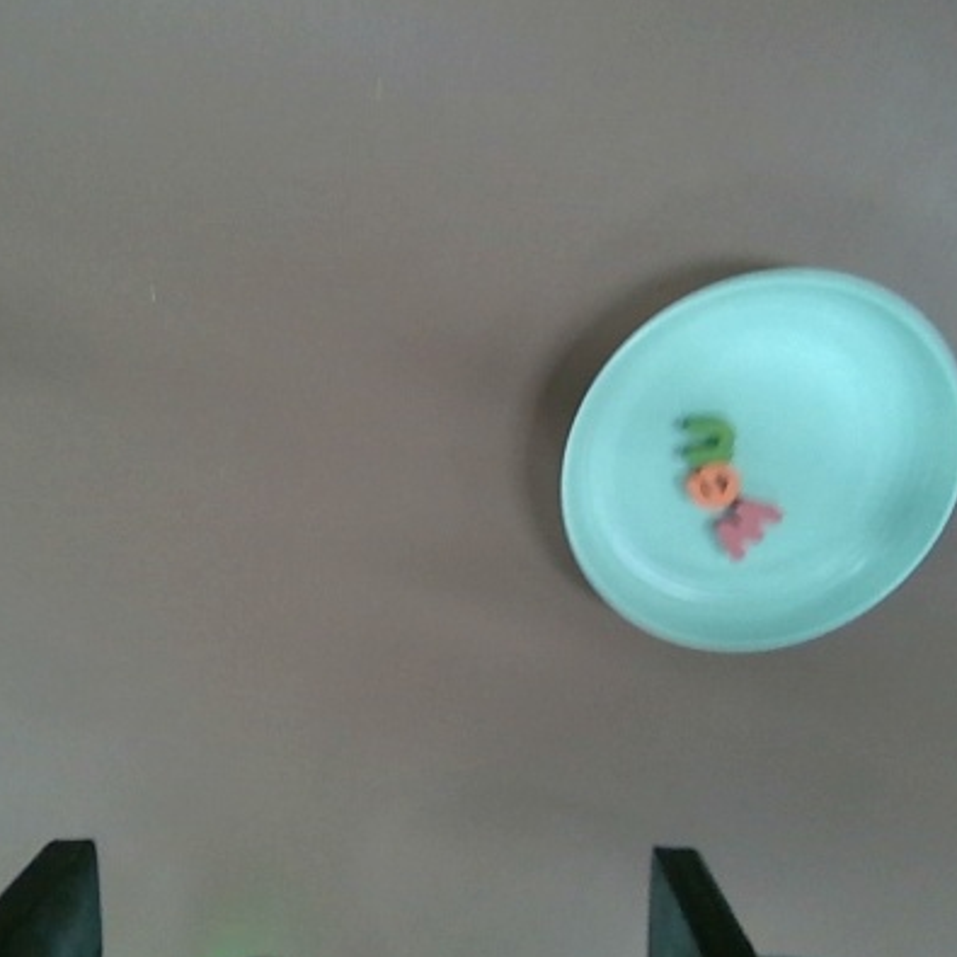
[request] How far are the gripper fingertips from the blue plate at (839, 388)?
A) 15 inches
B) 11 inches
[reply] A
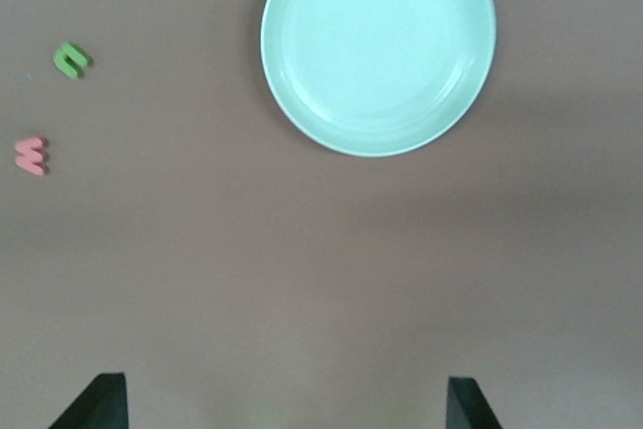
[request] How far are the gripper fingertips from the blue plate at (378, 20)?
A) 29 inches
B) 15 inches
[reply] B
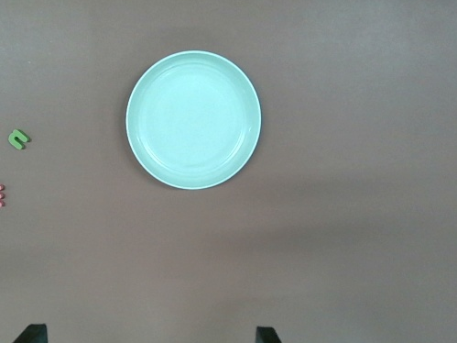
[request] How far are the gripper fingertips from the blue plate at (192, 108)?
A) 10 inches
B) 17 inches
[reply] B
